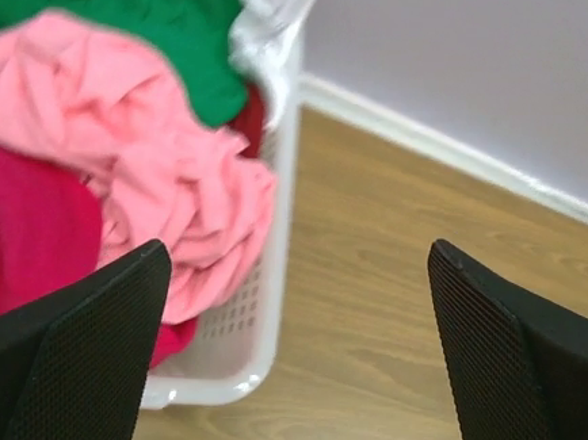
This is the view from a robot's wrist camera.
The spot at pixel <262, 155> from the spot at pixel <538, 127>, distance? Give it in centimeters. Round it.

33 centimetres

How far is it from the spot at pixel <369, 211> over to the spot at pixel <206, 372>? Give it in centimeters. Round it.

24 centimetres

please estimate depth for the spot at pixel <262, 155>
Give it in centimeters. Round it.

40 centimetres

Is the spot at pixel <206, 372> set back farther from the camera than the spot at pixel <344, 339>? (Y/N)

N

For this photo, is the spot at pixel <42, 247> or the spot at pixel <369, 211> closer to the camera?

the spot at pixel <42, 247>

